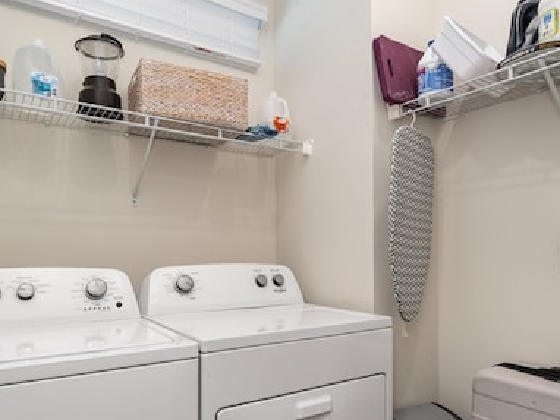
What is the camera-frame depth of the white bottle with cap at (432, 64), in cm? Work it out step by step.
Edges: (433, 39), (435, 92)
Physical span across the line of sight ≈ 19.5 cm
Apparent span = √((435 − 433)² + (92 − 39)²) = 53 px
Focal length ≈ 420 px
Depth = focal length × physical span ÷ apparent span = 420 × 19.5 ÷ 53 = 154.5 cm
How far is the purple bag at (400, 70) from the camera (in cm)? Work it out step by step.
Edges: (390, 38), (390, 105)
Physical span across the line of sight ≈ 25.8 cm
Apparent span = 105 − 38 = 67 px
Depth = focal length × physical span ÷ apparent span = 420 × 25.8 ÷ 67 = 161.7 cm
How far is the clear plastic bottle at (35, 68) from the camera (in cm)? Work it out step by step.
Edges: (36, 39), (36, 95)
Physical span across the line of sight ≈ 19.7 cm
Apparent span = 95 − 39 = 56 px
Depth = focal length × physical span ÷ apparent span = 420 × 19.7 ÷ 56 = 147.8 cm
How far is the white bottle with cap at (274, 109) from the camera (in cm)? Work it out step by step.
Edges: (276, 91), (276, 132)
Physical span across the line of sight ≈ 17.8 cm
Apparent span = 132 − 91 = 41 px
Depth = focal length × physical span ÷ apparent span = 420 × 17.8 ÷ 41 = 182.3 cm
